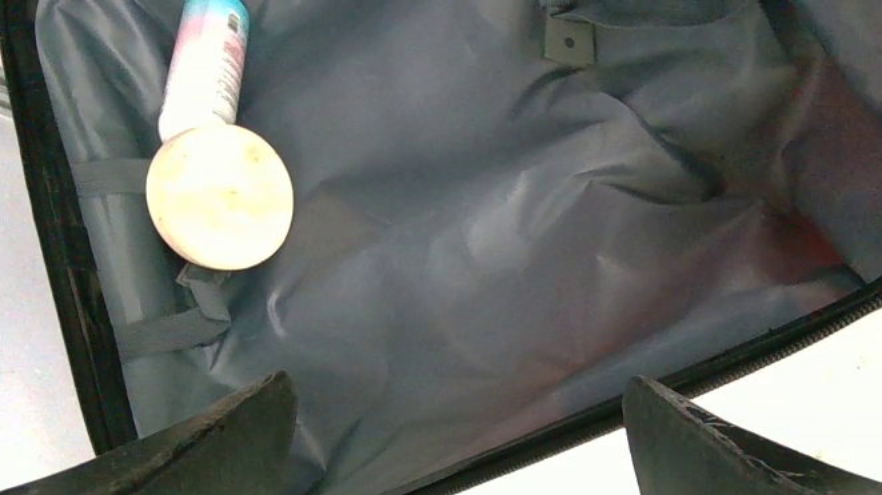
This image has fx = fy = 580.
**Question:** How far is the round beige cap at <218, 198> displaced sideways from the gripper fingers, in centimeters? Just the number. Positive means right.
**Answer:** -14.7

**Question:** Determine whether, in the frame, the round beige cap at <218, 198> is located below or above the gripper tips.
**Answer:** above

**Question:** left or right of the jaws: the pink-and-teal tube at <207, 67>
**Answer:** left

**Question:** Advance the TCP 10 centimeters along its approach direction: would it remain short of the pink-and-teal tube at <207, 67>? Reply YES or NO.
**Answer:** YES

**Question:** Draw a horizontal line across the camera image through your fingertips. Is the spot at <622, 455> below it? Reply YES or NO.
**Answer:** YES

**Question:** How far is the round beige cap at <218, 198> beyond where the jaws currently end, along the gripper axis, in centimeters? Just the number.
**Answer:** 20.1

